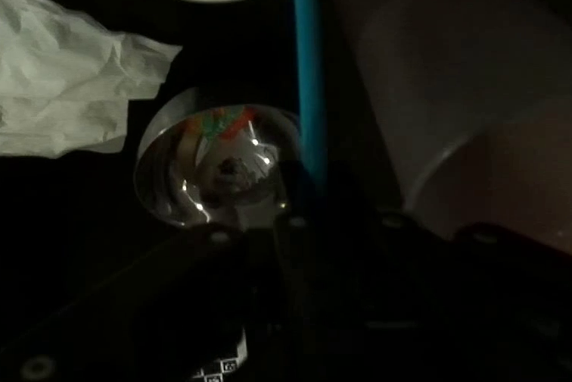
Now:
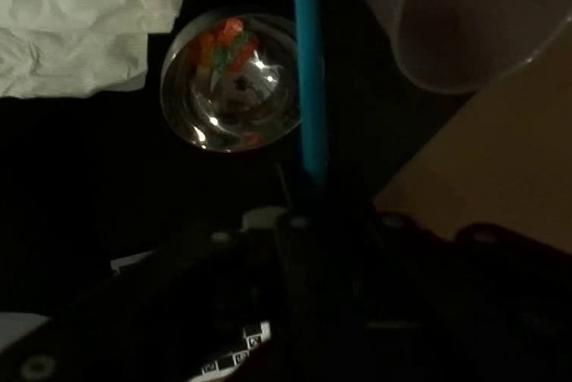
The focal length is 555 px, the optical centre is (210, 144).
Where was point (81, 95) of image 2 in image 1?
[50, 155]
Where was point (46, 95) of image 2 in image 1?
[10, 153]
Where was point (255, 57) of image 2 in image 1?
[249, 129]
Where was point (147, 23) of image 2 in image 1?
[127, 89]
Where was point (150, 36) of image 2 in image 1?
[131, 101]
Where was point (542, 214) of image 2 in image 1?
hidden
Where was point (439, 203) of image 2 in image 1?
hidden
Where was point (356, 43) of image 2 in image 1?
[368, 116]
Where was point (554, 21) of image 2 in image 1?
out of view
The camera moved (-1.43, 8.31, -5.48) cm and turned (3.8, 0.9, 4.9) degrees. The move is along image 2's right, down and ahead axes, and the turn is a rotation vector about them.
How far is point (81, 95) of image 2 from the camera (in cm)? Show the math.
Same point in image 1: (50, 155)
Lens distortion: small
Without the rotation = (50, 155) rotated by (-3.8, -0.9, -4.9) degrees = (43, 206)
Shift in y = 206 − 95 = 111 px
Pixels from centre = 206 − 144 = 62 px
Depth = (focal length × move down − pixels from centre × move ahead) ÷ shift = (555 × 8.31 − 62 × (-5.48)) ÷ 111 = (4612.05 − (-339.76)) ÷ 111 = 4951.81 ÷ 111 = 44.6 cm
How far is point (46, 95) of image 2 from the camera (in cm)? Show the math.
Same point in image 1: (10, 153)
Lens distortion: small
Without the rotation = (10, 153) rotated by (-3.8, -0.9, -4.9) degrees = (2, 208)
Shift in y = 208 − 95 = 113 px
Pixels from centre = 208 − 144 = 64 px
Depth = (focal length × move down − pixels from centre × move ahead) ÷ shift = (555 × 8.31 − 64 × (-5.48)) ÷ 113 = (4612.05 − (-350.72)) ÷ 113 = 4962.77 ÷ 113 = 43.9 cm
